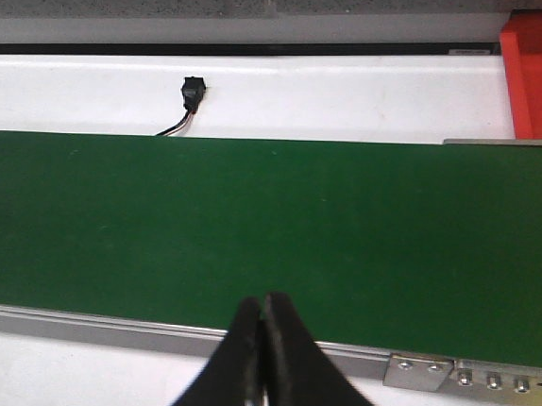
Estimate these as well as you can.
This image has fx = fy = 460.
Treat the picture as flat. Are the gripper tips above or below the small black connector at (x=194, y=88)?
below

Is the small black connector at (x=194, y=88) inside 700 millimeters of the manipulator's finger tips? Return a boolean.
true

